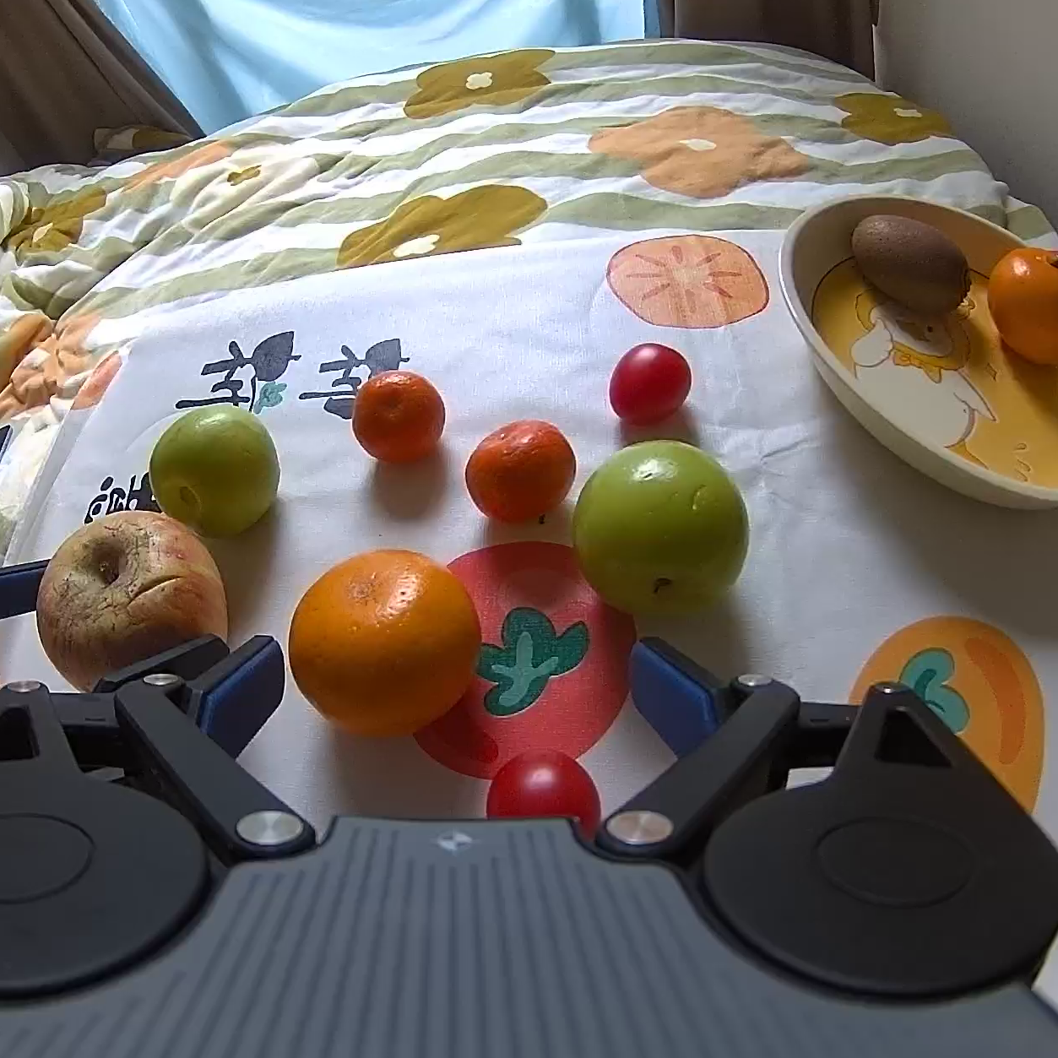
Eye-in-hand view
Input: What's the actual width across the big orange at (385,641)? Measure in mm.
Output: 57 mm
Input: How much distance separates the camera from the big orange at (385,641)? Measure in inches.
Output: 7 in
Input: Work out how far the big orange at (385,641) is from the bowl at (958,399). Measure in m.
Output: 0.25 m
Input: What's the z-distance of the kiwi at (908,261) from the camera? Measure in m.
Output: 0.22 m
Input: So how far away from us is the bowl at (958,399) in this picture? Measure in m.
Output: 0.20 m
